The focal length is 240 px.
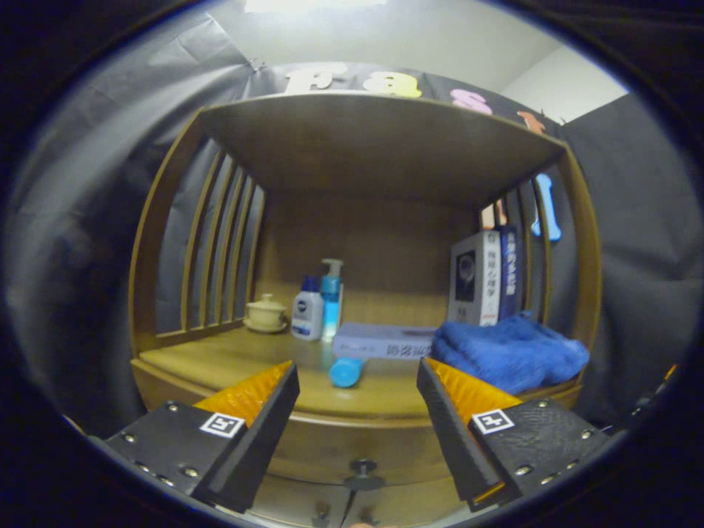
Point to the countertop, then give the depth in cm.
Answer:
(230, 363), 25.3 cm

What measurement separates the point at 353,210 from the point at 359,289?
8.51 inches

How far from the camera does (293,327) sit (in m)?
0.444

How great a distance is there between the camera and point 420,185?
48.0 cm

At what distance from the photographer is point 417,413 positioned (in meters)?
0.170

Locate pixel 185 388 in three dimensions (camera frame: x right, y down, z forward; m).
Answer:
(-0.164, 0.135, 0.160)

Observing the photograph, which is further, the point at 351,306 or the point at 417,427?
the point at 351,306

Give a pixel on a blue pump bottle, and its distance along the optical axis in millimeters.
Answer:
(330, 296), 462 millimeters

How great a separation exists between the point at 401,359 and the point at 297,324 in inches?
8.29

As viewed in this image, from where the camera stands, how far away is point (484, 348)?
0.212 meters

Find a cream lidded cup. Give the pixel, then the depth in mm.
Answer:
(265, 313), 434 mm

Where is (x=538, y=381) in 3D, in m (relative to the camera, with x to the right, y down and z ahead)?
(0.185, 0.133, 0.156)

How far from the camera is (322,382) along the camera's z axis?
239mm

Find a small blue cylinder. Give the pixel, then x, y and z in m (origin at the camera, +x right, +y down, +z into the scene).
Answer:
[345, 371], at (-0.007, 0.127, 0.226)

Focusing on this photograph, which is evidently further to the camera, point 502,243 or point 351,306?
point 351,306

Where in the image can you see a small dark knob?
[364,470]

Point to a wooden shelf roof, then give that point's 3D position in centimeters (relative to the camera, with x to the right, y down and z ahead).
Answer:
[378, 142], at (4.1, -23.1, 35.0)

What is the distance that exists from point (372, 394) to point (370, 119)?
0.404 meters

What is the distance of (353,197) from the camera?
577mm

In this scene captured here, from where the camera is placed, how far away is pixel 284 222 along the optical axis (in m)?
0.572

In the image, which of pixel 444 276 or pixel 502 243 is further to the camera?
pixel 444 276

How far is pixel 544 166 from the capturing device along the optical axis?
0.295 metres

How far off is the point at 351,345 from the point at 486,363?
0.216m
